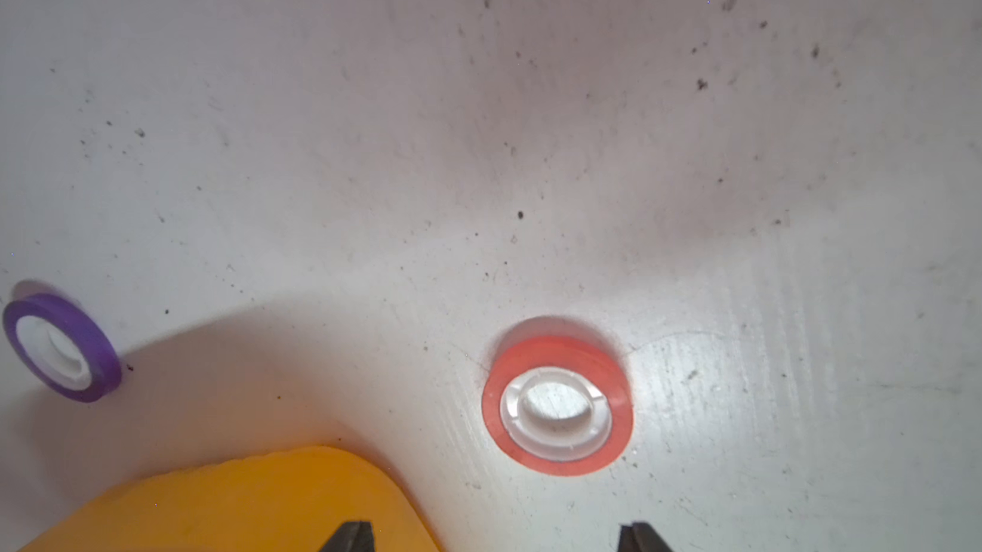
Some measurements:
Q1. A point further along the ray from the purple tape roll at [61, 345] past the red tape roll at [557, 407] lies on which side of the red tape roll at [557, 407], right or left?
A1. right

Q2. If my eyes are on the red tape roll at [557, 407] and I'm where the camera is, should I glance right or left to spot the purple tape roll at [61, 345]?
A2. left

